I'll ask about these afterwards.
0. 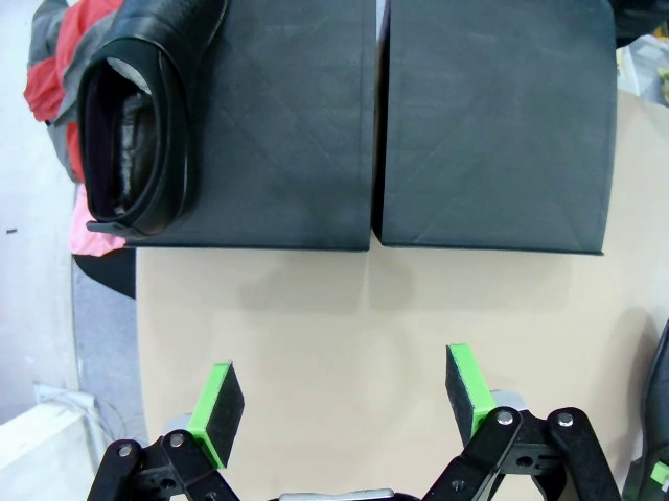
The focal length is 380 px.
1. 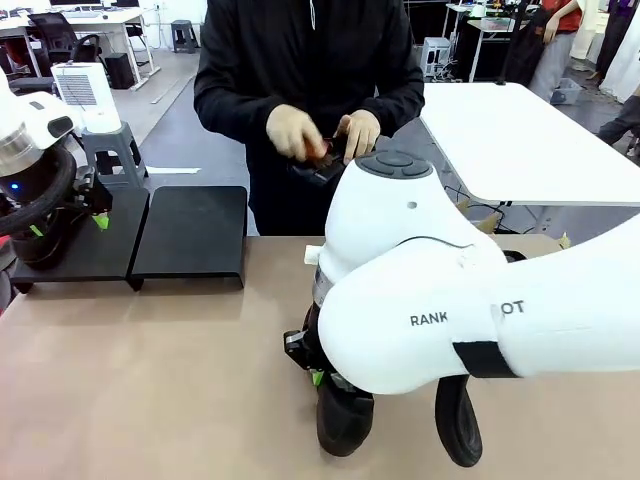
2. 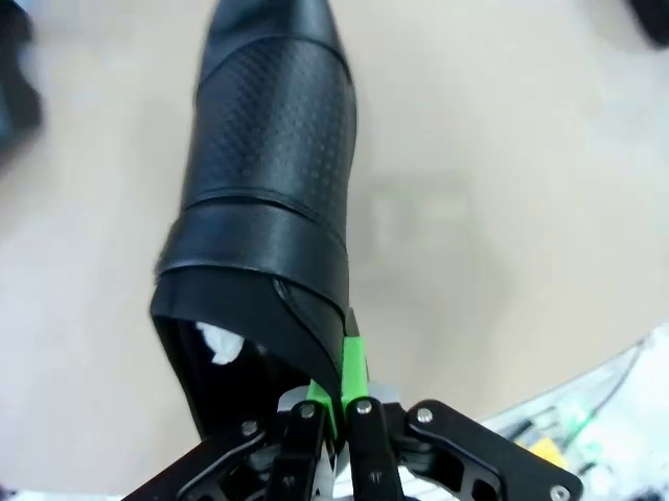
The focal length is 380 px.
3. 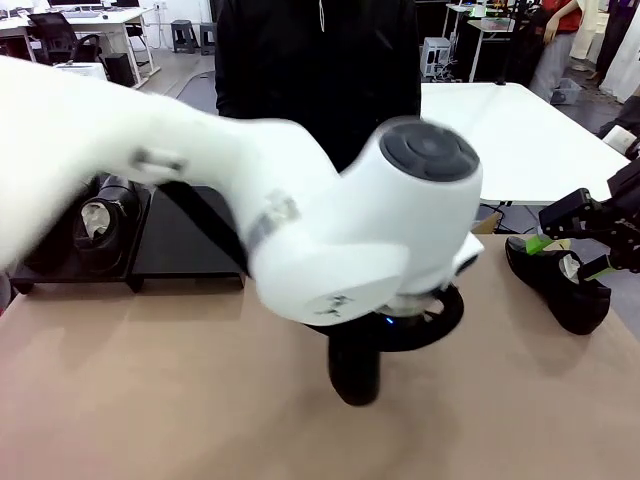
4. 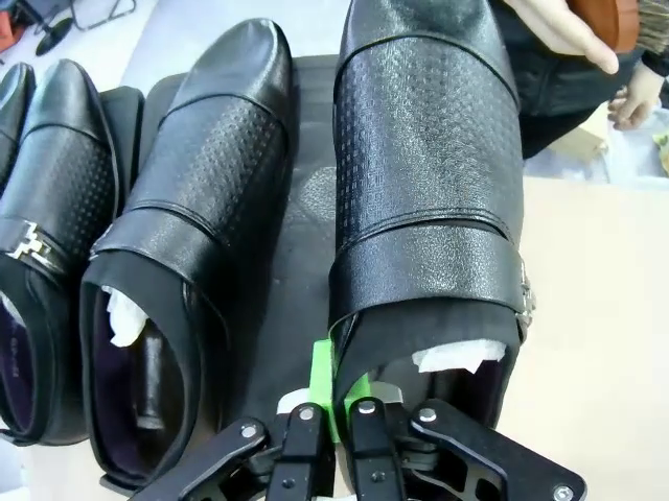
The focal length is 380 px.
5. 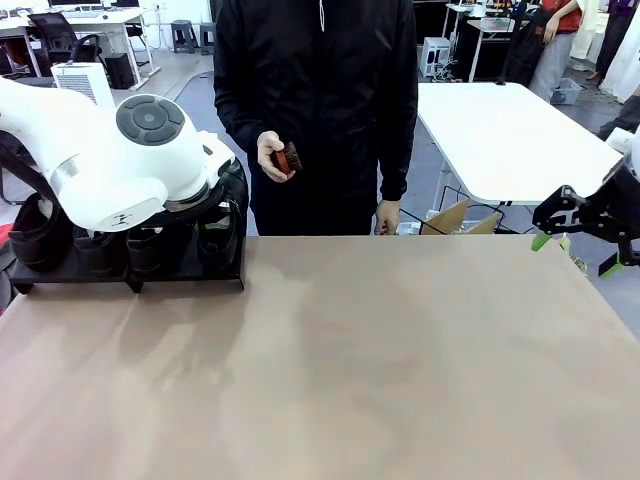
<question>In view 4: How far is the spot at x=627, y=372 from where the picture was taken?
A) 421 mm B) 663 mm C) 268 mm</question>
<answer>C</answer>
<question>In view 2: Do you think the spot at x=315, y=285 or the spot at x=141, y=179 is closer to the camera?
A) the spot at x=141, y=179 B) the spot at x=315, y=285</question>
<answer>B</answer>
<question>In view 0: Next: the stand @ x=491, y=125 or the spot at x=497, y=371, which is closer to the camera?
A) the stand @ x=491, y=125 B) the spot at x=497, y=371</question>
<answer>A</answer>
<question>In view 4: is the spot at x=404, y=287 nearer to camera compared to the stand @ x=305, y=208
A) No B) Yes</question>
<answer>B</answer>
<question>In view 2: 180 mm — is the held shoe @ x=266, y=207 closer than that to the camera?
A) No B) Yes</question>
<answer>B</answer>
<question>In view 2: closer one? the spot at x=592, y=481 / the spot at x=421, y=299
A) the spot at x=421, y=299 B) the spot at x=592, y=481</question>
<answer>A</answer>
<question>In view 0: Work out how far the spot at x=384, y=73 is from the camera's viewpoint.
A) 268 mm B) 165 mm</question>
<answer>A</answer>
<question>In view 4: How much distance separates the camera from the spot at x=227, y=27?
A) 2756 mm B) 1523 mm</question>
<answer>B</answer>
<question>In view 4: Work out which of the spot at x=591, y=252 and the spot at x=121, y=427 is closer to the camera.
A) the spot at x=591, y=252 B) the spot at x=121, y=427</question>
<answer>B</answer>
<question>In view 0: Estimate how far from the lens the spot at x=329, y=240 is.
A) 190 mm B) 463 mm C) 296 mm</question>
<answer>C</answer>
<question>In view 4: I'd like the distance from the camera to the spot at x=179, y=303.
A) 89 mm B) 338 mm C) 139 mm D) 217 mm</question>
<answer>C</answer>
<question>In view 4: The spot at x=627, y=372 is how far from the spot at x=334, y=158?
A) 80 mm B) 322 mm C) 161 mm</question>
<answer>B</answer>
